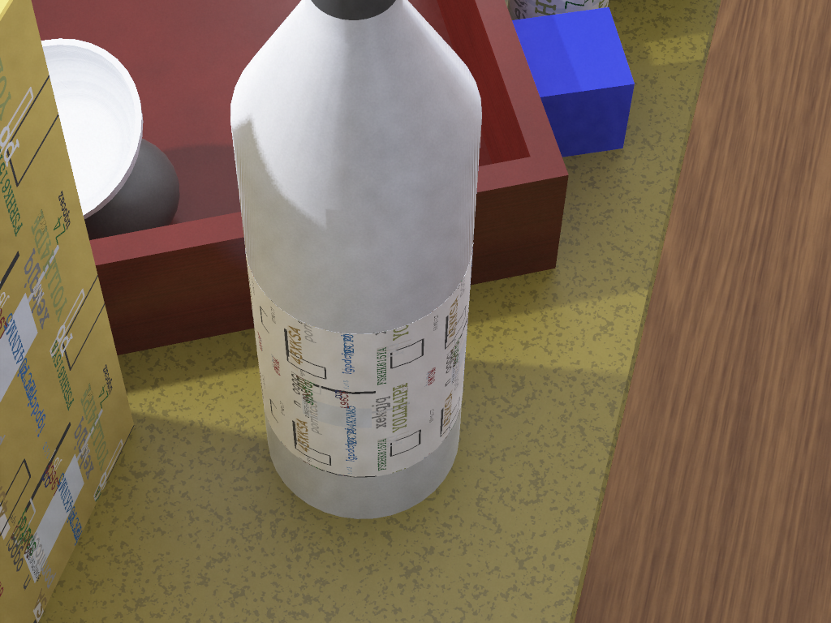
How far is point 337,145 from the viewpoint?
59.1cm

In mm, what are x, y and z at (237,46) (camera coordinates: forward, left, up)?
(943, 94, 140)

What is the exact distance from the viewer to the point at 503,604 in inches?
30.55

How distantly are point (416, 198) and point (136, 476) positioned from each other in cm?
26.4

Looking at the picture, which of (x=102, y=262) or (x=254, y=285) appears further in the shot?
(x=102, y=262)

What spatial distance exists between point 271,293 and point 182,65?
0.300m

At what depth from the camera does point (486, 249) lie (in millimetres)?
844

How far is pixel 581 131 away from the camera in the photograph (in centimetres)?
89.4

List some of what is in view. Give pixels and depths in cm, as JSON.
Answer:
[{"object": "block", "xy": [579, 78], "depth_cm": 87.2}]

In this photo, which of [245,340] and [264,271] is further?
[245,340]

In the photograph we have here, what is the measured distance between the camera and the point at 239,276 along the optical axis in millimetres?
812

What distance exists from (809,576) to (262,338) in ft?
3.109

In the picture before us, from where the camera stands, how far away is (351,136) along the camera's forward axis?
0.589 meters

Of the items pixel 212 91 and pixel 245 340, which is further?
pixel 212 91

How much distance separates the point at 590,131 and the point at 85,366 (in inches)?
11.71

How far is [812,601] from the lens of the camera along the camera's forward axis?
1.531 meters

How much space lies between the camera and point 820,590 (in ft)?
5.042

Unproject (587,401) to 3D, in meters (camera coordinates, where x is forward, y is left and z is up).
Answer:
(0.832, -0.080, -0.042)
